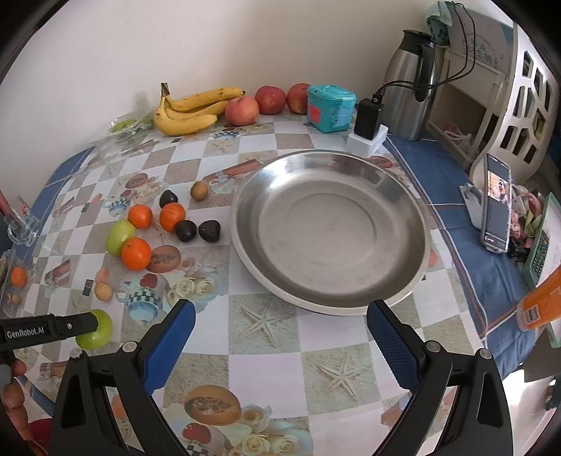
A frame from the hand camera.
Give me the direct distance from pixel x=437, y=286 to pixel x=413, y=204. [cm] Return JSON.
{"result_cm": 10.7}
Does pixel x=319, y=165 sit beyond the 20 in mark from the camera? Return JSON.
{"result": false}
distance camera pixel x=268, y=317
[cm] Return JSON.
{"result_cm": 19.5}
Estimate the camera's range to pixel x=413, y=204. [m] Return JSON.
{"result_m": 0.233}
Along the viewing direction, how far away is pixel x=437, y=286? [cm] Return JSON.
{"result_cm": 20.2}
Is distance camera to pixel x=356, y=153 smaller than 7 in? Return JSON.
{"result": false}
